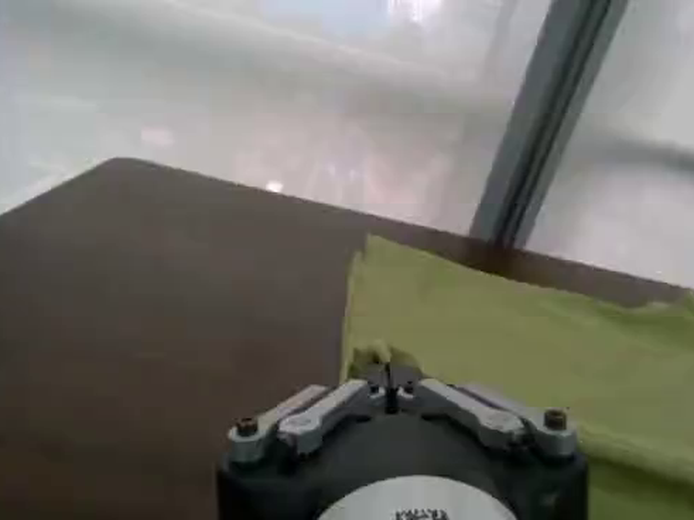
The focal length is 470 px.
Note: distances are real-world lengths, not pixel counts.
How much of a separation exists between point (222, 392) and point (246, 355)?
3.6cm

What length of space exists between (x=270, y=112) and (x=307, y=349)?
0.472 m

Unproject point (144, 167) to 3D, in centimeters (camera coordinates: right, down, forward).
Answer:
(-24.4, -11.2, 57.2)

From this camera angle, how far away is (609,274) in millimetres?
565

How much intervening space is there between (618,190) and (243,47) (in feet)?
2.034

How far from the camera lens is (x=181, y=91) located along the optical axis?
2.269ft

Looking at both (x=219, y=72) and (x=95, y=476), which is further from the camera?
(x=219, y=72)

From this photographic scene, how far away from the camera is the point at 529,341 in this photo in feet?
1.283

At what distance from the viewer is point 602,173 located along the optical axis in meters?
0.729

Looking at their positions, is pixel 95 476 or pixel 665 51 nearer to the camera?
pixel 95 476

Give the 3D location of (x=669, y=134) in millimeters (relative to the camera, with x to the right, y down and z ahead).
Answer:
(494, -192, 692)

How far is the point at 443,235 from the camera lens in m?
0.568

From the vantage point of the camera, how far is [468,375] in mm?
335

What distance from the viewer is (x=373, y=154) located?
2.371 ft

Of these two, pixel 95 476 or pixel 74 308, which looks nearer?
pixel 95 476

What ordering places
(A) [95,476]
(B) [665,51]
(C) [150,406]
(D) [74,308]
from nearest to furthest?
(A) [95,476] → (C) [150,406] → (D) [74,308] → (B) [665,51]

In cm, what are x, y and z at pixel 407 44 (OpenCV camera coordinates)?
(8.6, -30.3, 65.2)

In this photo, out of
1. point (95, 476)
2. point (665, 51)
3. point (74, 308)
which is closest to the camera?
point (95, 476)

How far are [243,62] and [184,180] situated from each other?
0.726ft

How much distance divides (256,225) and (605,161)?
0.567 meters

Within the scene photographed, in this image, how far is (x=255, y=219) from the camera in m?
0.505

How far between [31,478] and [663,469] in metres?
0.338

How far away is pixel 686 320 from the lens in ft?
1.505
